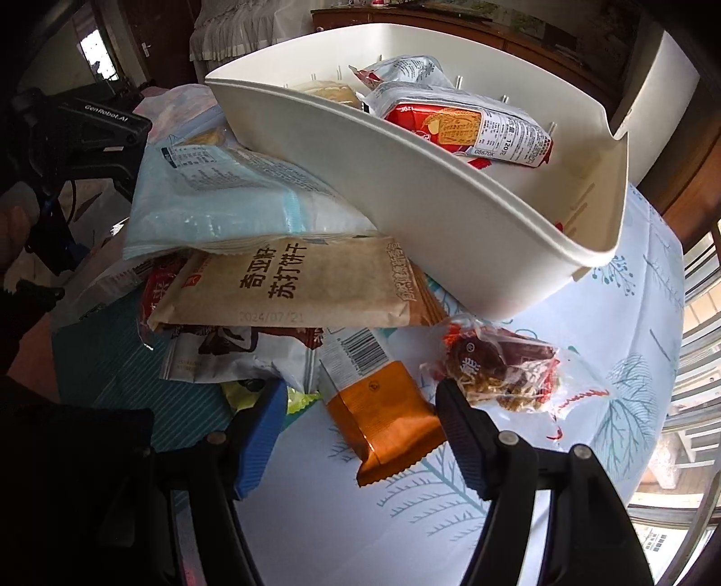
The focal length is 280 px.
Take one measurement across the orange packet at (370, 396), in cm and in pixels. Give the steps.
Actual span ~ 4.1 cm
Edge pixels: (330, 414), (413, 379)
Span in the image = sqrt((413 - 330)**2 + (414 - 379)**2) = 90 px
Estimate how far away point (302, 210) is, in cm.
11.4
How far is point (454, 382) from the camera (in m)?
0.10
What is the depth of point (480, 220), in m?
0.08
